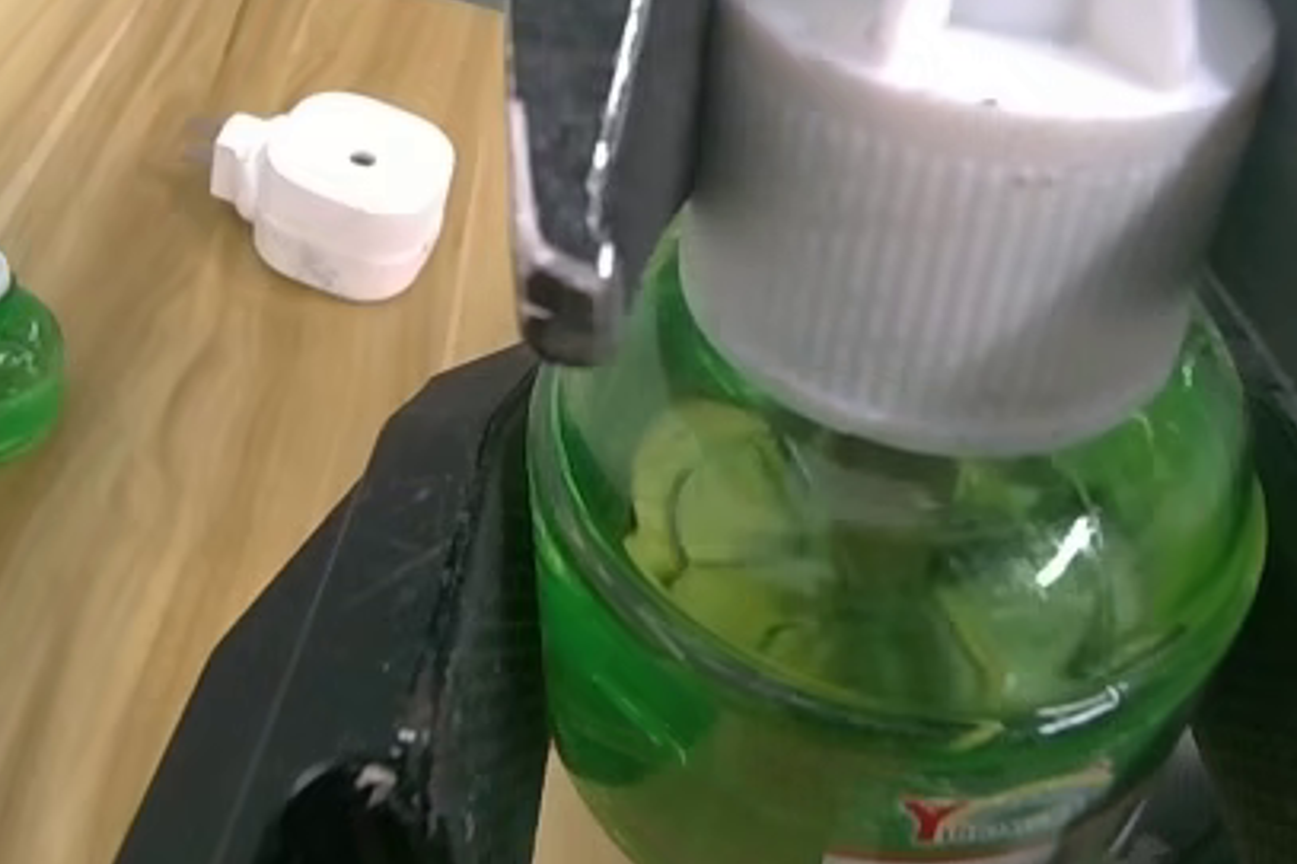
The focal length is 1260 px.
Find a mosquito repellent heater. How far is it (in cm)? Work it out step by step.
Pixel: (333, 196)
Edges: (211, 145), (441, 229)
Span in the image = sqrt((441 - 211)^2 + (229 - 145)^2) = 245 px
Actual span: about 7.9 cm
Depth = focal length * actual span / span in the image = 1260 * 7.9 / 245 = 40.6 cm
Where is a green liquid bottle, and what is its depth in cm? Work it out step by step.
Pixel: (893, 600)
Edges: (536, 552), (1209, 677)
Span in the image = sqrt((1209 - 536)^2 + (677 - 552)^2) = 685 px
Actual span: about 3.7 cm
Depth = focal length * actual span / span in the image = 1260 * 3.7 / 685 = 6.8 cm
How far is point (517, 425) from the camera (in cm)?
7.6
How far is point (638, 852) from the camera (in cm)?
7.5
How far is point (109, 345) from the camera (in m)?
0.358
